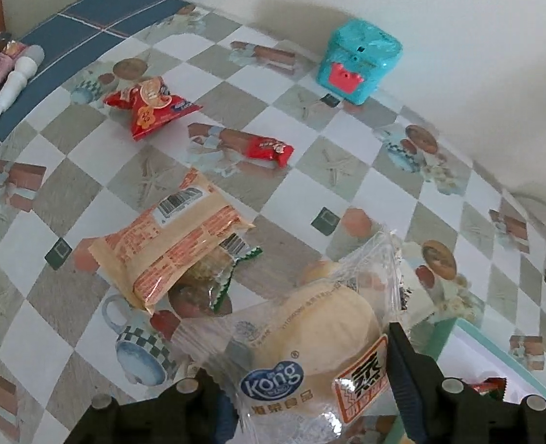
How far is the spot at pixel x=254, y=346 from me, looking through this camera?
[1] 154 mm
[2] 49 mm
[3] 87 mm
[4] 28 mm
[3]
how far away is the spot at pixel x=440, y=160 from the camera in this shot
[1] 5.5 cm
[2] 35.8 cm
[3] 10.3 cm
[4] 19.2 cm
[2]
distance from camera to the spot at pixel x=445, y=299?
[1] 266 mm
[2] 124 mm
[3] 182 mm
[1]
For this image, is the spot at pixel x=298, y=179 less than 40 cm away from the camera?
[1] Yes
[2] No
[1]
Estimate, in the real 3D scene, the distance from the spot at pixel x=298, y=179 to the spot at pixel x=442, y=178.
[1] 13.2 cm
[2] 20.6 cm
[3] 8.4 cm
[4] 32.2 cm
[2]
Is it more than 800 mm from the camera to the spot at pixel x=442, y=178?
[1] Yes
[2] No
[2]
